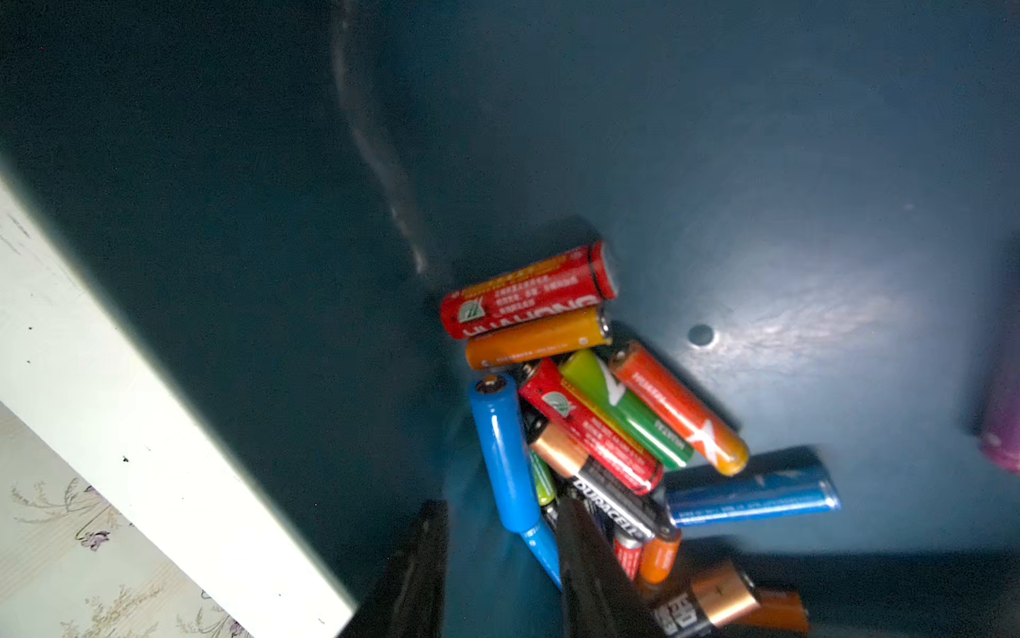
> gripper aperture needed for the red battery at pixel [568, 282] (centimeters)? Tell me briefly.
1.3 centimetres
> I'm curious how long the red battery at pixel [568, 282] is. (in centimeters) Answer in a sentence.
I'd say 4.8 centimetres.
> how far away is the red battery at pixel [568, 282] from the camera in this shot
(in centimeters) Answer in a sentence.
The depth is 8.7 centimetres.
